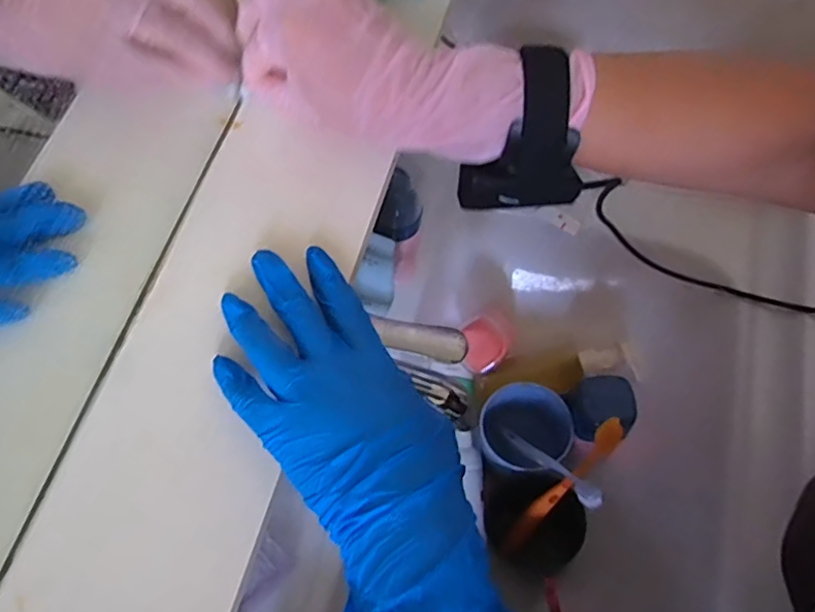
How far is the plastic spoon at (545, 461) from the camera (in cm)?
53.8
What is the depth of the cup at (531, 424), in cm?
57.9
